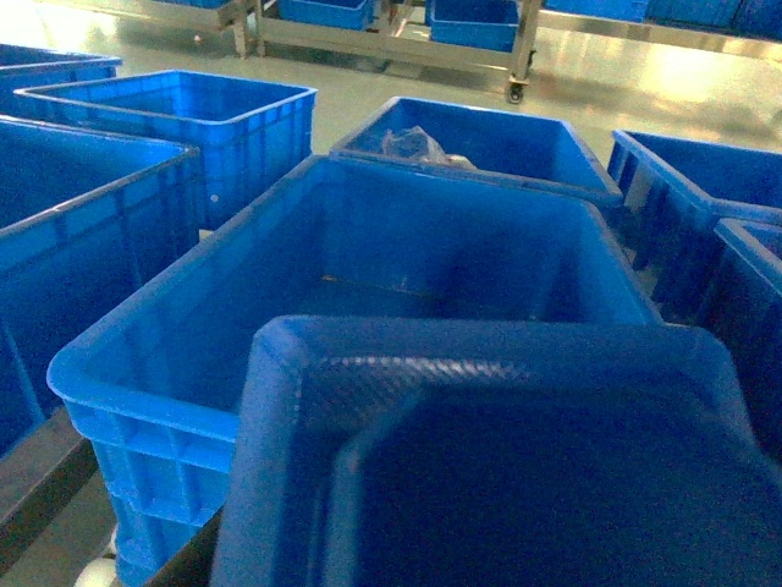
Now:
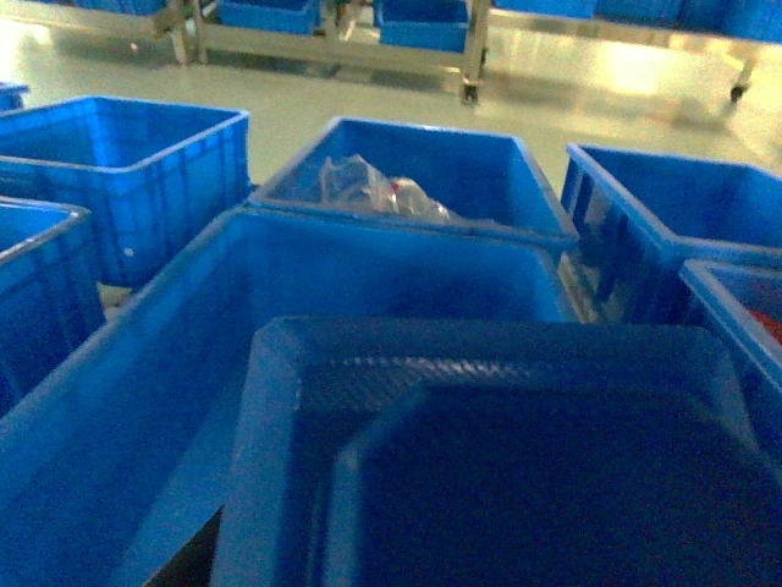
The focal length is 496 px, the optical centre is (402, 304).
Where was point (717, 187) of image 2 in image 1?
[760, 176]
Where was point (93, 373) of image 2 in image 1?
[225, 249]
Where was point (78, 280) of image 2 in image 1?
[186, 206]
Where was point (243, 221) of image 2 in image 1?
[323, 167]
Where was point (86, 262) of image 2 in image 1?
[191, 192]
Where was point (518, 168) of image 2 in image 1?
[566, 145]
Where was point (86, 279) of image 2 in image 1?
[190, 207]
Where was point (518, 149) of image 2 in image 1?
[566, 130]
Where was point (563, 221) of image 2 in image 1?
[609, 184]
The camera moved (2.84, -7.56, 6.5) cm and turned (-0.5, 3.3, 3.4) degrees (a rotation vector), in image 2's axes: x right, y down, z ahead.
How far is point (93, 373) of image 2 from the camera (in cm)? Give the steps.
Match in image 1: (225, 249)
Lens distortion: small
With the camera's turn undone = (225, 249) rotated by (0.5, -3.3, -3.4) degrees = (189, 255)
Disparity in y = 255 − 373 = -118 px
Pixels from centre = 255 − 304 = -49 px
Depth = (focal length × move down − pixels from centre × move ahead) / disparity = (496 × (-7.56) − (-49) × 6.5) / (-118) = (-3749.76 − (-318.5)) / (-118) = -3431.26 / (-118) = 29.1 cm
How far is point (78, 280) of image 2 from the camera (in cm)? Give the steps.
Match in image 1: (186, 206)
Lens distortion: small
With the camera's turn undone = (186, 206) rotated by (0.5, -3.3, -3.4) degrees = (145, 213)
Disparity in x = 145 − 78 = 67 px
Pixels from centre = 145 − 402 = -257 px
Depth = (focal length × move right − pixels from centre × move ahead) / disparity = (496 × 2.84 − (-257) × 6.5) / 67 = (1408.64 − (-1670.5)) / 67 = 3079.14 / 67 = 46.0 cm
